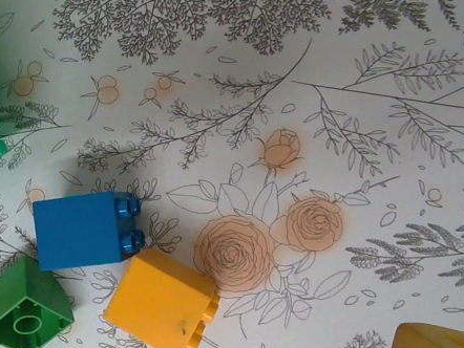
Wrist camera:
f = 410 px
If the image is turned a quarter turn clockwise, does the yellow lego at pixel 163,302 end up higher or lower than the green lego at pixel 25,306?
Lower
If you removed whichever of the yellow lego at pixel 163,302 or the blue lego at pixel 83,231 is further left in the image, which would remain?
The yellow lego
Counting everything to the gripper's right as seen by the camera, is the blue lego at pixel 83,231 one of the things counted?
No
Starting from the middle of the photo, should the arm slide right or left to avoid the green lego at pixel 25,306?
Right
